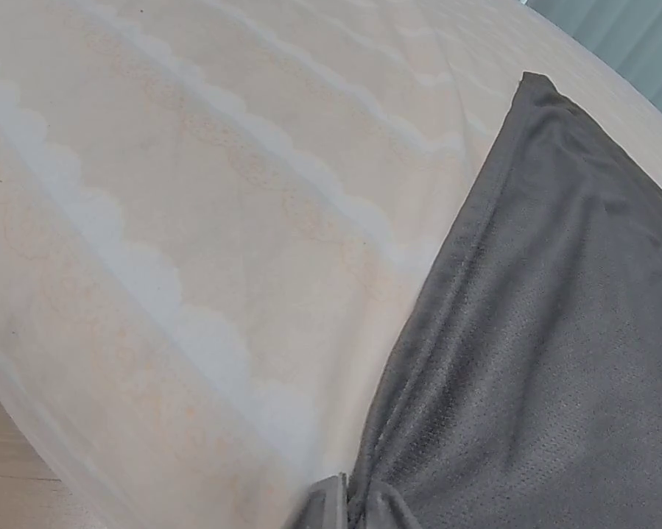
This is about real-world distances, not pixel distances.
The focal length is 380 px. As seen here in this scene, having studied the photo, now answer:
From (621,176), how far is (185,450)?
34.6 centimetres

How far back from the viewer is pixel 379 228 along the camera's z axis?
0.146 metres

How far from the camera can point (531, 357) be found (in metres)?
0.126

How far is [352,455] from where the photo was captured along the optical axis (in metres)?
0.093

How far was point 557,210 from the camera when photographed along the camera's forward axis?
19.0 cm

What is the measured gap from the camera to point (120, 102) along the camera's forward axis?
142 mm

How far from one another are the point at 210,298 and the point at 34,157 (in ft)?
0.285

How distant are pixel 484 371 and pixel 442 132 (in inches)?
5.78

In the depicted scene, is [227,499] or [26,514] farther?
[26,514]

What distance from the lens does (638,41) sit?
1.070 metres

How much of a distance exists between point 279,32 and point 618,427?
282 millimetres

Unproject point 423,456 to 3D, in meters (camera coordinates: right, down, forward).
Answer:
(0.025, 0.052, 0.094)

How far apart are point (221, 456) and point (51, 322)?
64mm

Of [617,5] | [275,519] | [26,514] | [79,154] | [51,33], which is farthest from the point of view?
[617,5]

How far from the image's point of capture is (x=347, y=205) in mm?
148

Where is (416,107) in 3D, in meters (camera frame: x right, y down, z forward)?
(0.051, -0.096, 0.221)

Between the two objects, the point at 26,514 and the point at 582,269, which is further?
the point at 26,514

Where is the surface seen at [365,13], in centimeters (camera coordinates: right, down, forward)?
(2.9, -22.4, 30.7)

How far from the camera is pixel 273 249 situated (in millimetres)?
124

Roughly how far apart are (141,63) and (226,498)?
0.605 feet

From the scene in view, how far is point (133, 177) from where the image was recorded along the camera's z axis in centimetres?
12.3

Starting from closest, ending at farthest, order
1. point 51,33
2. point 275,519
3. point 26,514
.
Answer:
point 275,519
point 51,33
point 26,514
